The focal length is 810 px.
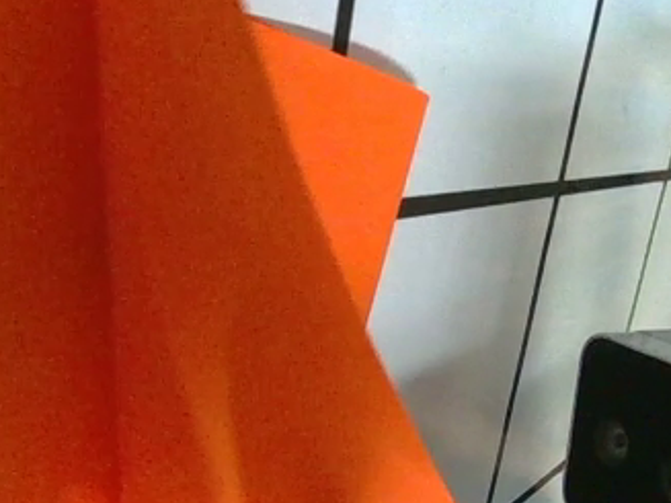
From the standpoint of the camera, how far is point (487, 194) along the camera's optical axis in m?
0.176

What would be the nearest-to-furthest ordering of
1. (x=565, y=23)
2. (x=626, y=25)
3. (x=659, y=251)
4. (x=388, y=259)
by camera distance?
(x=388, y=259) → (x=565, y=23) → (x=626, y=25) → (x=659, y=251)

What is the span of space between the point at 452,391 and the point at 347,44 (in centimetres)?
9.4

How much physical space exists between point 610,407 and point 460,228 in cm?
4.8

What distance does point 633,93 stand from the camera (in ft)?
0.774

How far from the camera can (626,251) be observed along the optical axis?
275 mm

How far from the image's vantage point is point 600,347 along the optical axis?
6.65 inches

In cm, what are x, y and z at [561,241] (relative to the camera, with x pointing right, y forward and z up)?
(6.1, 22.0, 0.3)

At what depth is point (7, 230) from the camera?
8.3cm

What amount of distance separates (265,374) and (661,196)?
0.780ft

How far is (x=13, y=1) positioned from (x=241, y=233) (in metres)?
0.031

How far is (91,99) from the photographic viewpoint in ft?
0.288

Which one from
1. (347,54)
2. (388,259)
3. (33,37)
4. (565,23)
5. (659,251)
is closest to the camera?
(33,37)

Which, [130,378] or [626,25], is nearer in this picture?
[130,378]

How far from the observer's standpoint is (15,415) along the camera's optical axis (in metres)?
0.088

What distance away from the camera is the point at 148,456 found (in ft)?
0.326

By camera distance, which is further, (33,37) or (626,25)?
(626,25)

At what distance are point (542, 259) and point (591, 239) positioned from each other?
0.036 metres

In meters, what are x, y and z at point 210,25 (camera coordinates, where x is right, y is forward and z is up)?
(-0.012, 0.079, 0.022)

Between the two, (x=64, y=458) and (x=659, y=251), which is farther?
(x=659, y=251)

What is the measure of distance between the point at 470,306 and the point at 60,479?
0.110m

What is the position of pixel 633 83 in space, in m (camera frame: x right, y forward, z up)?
(0.084, 0.234, 0.047)

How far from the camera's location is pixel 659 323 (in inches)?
13.54
